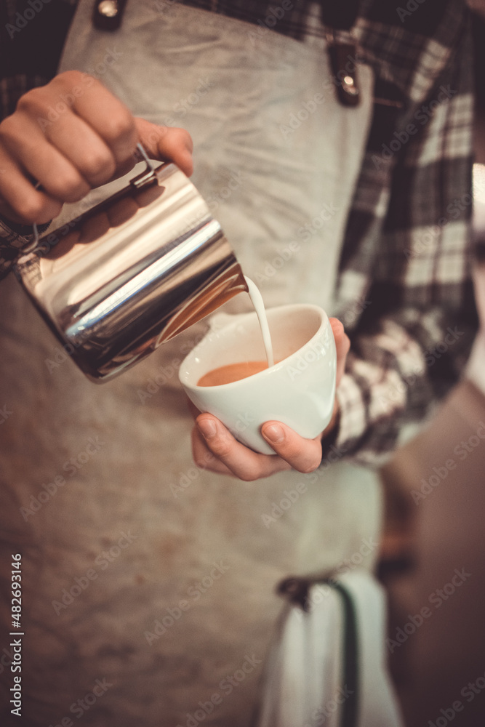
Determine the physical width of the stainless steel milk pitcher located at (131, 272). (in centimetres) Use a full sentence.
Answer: The physical width of the stainless steel milk pitcher located at (131, 272) comes out to 10.2 centimetres.
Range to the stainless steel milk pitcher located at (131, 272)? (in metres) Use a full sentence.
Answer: Seen from the camera, the stainless steel milk pitcher located at (131, 272) lies at a depth of 0.255 metres.
